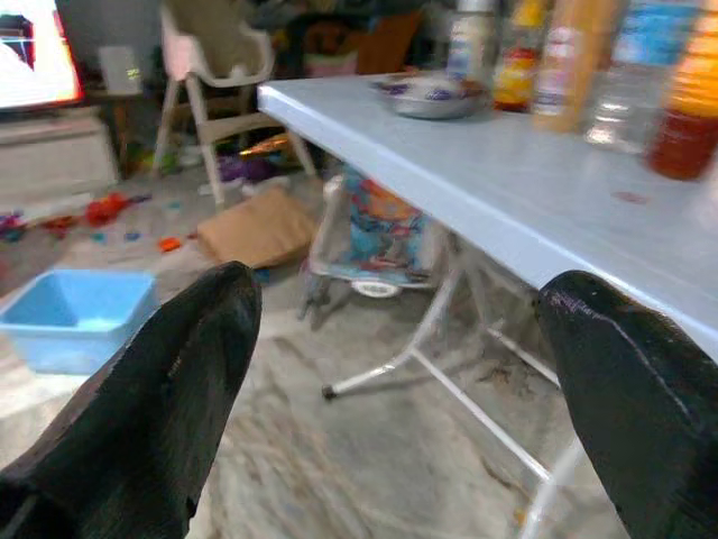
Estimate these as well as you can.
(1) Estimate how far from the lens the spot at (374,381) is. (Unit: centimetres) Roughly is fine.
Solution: Its depth is about 109 cm.
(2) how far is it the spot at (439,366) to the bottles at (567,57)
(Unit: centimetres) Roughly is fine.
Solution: About 81 cm, straight-line.
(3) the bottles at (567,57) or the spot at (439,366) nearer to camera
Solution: I'd say the bottles at (567,57).
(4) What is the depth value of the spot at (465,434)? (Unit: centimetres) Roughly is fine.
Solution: That's 98 cm.
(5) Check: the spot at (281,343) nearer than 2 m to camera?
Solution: yes
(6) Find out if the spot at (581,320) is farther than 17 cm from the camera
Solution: no
